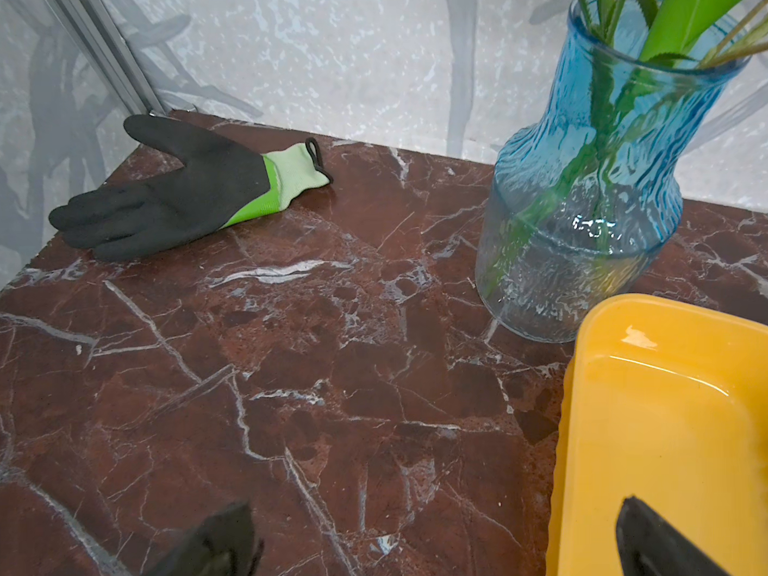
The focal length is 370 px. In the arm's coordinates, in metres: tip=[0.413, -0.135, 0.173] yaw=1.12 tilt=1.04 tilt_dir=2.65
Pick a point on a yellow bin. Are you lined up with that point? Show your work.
Yellow bin: pixel (708, 419)
Where the gripper would land, going straight down: (418, 545)
Gap right in the picture ≈ 0.219 m
Gap up in the picture ≈ 0.076 m
Picture right, in the arm's axes = (cos(yaw), sin(yaw)) = (cos(1.12), sin(1.12)) = (0.436, 0.900)
Picture up, in the arm's axes = (-sin(yaw), cos(yaw)) = (-0.900, 0.436)
Move = gap right × picture right + gap up × picture up = 0.219 × (0.436, 0.900) + 0.076 × (-0.900, 0.436) = (0.027, 0.230) m
New position = tip + move = (0.413, -0.135) + (0.027, 0.230) = (0.440, 0.095) m
Distance to move = √(0.027² + 0.230²) = 0.232 m
Lined up (within 0.02 m)? 0.232 ≥ 0.02, so no
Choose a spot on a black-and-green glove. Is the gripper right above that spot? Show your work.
Black-and-green glove: pixel (230, 186)
Where the gripper would land, going straight down: (418, 545)
Gap right in the picture ≈ -0.192 m
Gap up in the picture ≈ 0.289 m
Picture right, in the arm's axes = (cos(yaw), sin(yaw)) = (cos(1.12), sin(1.12)) = (0.436, 0.900)
Picture up, in the arm's axes = (-sin(yaw), cos(yaw)) = (-0.900, 0.436)
Move = gap right × picture right + gap up × picture up = -0.192 × (0.436, 0.900) + 0.289 × (-0.900, 0.436) = (-0.344, -0.047) m
New position = tip + move = (0.413, -0.135) + (-0.344, -0.047) = (0.069, -0.182) m
Distance to move = √((-0.344)² + (-0.047)²) = 0.347 m
Lined up (within 0.02 m)? 0.347 ≥ 0.02, so no
